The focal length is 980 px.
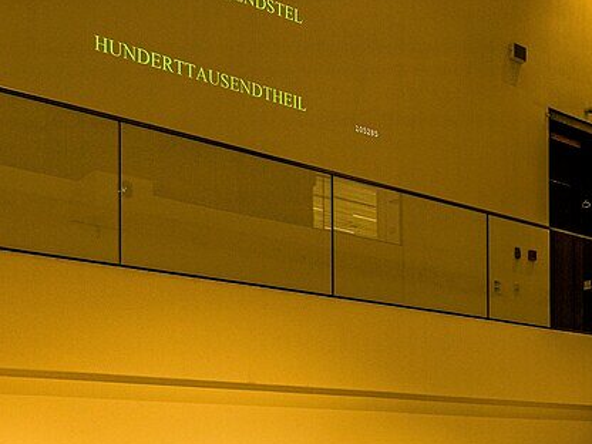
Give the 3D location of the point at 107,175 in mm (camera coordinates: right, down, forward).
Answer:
(-900, -210, 4859)

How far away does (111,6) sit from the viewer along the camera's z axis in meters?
6.20

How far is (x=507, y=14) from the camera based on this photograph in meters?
8.86

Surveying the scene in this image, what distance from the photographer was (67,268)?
427 cm

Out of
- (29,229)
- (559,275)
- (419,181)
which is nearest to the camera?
(29,229)

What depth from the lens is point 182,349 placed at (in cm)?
454

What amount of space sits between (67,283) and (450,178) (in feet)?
15.1

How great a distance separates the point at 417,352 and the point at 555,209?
4260 mm

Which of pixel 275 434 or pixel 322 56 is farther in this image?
pixel 322 56

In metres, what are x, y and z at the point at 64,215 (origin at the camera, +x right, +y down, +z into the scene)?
(-1.05, -0.02, 4.59)

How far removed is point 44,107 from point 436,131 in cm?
409

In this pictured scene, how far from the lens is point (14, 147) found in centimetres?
469

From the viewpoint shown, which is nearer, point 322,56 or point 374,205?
point 374,205

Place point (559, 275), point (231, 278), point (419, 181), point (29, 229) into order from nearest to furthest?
point (29, 229) < point (231, 278) < point (559, 275) < point (419, 181)

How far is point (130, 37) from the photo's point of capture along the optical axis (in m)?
6.27

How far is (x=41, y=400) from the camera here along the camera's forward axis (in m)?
4.08

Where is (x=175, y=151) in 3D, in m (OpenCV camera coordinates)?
(-0.61, -0.35, 5.18)

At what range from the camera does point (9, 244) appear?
4.43m

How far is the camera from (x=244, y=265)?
5.36m

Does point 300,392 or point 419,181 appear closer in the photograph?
point 300,392

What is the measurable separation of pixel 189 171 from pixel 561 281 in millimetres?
2877

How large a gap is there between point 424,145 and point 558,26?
232 cm

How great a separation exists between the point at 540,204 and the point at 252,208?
4402 millimetres
